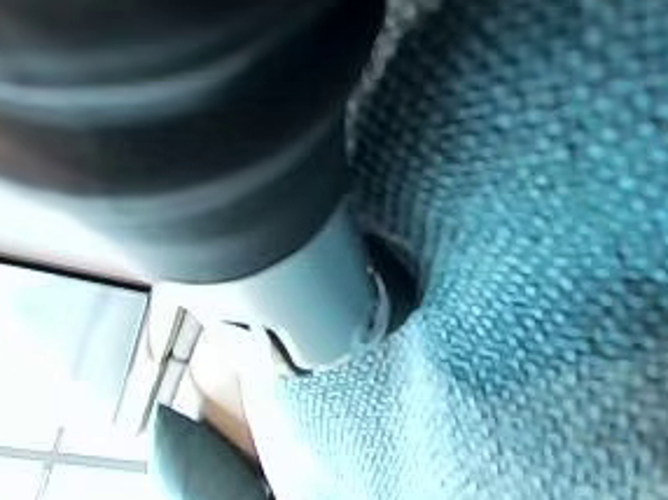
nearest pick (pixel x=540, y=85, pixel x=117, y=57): Pixel x=117, y=57
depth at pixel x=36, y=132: 0.08 m
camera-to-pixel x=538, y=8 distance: 0.09 m
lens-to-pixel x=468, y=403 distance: 0.12 m
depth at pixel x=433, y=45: 0.10 m
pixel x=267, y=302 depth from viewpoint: 0.10 m
